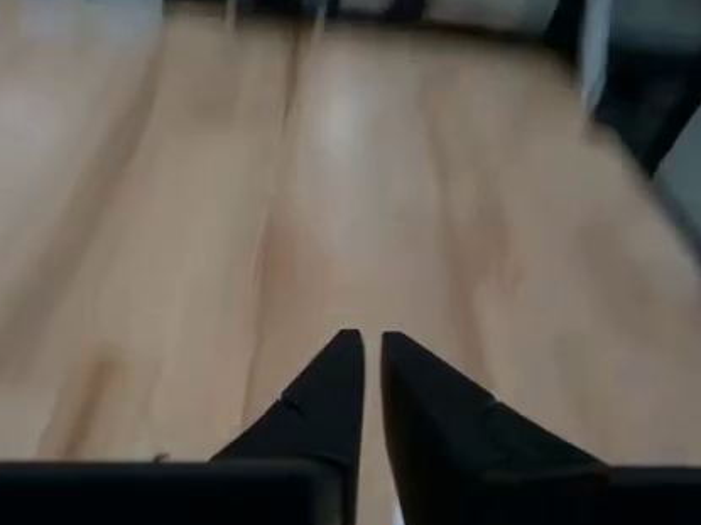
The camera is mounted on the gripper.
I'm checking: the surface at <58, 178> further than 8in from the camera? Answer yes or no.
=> Yes.
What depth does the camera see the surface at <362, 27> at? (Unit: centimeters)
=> Roughly 69.4cm from the viewpoint.
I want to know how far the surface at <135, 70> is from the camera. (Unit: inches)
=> Roughly 20.6in.
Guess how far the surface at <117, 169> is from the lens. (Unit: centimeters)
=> It's 40.3cm away.
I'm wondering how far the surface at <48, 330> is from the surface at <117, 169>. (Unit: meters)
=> Just about 0.155m.
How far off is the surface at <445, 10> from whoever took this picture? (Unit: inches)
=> About 27.1in from the camera.
